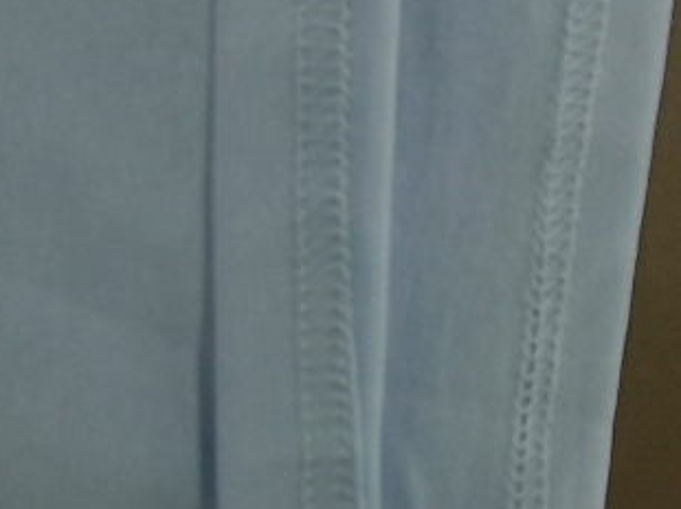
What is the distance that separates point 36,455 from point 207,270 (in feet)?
0.12

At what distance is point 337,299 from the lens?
15.4 cm

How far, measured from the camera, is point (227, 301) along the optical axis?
5.96 inches

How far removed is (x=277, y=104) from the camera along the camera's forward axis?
14.8 centimetres

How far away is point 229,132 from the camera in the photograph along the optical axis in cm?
14.8

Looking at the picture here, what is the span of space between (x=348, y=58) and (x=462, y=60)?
0.02 m

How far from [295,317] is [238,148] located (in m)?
0.03

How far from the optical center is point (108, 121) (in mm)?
146

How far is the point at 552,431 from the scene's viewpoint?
16.2cm

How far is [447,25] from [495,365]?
0.175 feet

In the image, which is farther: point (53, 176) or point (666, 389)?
point (666, 389)

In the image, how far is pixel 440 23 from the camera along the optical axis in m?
0.15

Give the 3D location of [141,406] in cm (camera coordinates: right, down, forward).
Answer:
(-2.9, 2.2, 15.2)

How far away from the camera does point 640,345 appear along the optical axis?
0.17 metres

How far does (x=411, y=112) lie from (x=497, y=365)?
0.04 m

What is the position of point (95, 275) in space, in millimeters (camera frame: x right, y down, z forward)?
(-35, 3, 149)

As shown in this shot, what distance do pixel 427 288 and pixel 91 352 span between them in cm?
5.0

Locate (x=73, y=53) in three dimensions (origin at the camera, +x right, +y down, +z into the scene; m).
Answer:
(-0.037, -0.028, 0.144)

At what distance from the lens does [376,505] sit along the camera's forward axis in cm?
15.9
